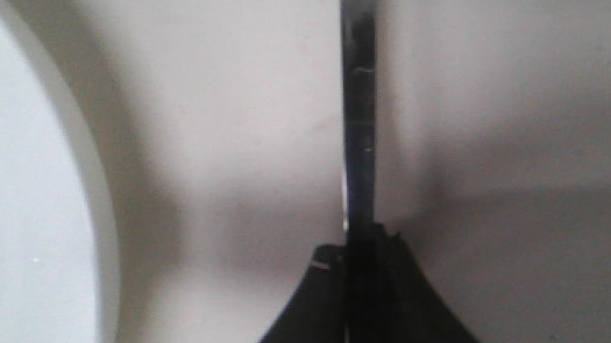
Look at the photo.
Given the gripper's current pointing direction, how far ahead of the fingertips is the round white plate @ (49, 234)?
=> 22 millimeters
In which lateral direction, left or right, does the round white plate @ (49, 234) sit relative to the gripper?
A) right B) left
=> B
